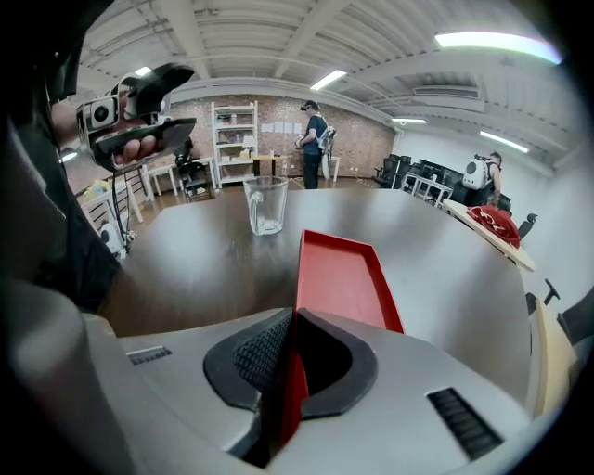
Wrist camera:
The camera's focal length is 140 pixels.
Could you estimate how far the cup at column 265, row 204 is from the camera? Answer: 0.26 m.
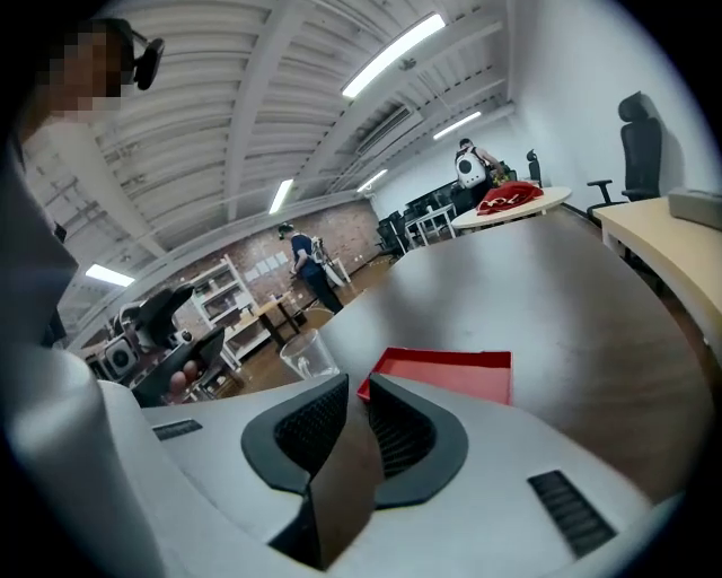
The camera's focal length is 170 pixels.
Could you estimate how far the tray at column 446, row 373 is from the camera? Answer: 0.23 m.
